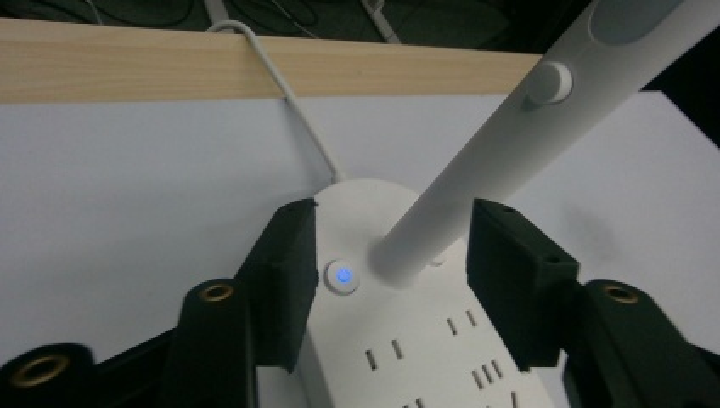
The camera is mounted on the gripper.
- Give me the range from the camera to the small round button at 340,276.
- 15.9 centimeters from the camera.
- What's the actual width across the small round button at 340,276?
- Just about 1.5 centimeters.
